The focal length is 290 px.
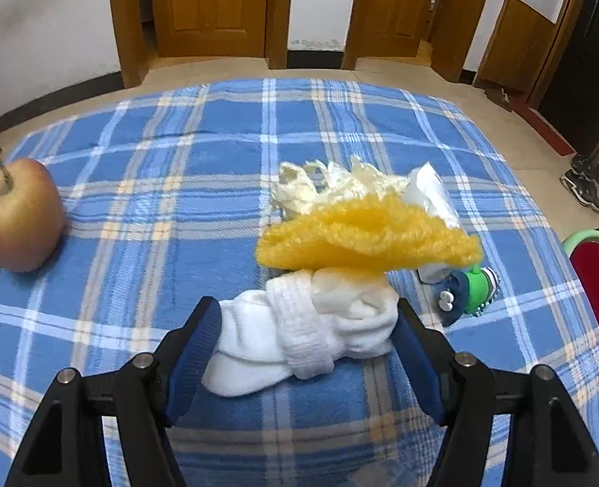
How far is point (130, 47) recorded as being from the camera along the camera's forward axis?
1.162 m

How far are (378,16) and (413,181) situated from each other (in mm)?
2105

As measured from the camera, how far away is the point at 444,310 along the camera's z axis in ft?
0.446

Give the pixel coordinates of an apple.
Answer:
[19,215]

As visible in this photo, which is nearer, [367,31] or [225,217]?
[225,217]

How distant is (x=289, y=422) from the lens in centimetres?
11.1

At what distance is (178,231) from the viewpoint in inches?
6.36

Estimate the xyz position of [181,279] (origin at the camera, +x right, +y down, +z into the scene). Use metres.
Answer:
(-0.062, 0.020, 0.145)

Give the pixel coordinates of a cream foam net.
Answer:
[330,187]

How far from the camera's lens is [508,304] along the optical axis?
150 millimetres

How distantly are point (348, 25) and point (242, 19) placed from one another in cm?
65.4

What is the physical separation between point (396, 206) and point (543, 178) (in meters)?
1.757

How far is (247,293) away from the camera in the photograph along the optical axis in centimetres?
12.3

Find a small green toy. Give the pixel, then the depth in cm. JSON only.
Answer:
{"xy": [472, 291], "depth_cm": 13.5}

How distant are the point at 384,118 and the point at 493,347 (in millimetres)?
214

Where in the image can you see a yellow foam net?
(368,239)

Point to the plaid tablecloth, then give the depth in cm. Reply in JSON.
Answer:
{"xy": [121, 177], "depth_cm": 18.2}

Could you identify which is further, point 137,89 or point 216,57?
point 216,57

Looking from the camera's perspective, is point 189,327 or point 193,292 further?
point 193,292

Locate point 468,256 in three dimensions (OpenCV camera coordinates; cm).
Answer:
(6.1, 0.6, 9.3)

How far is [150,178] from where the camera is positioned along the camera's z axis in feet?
0.601

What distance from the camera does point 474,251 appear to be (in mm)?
93
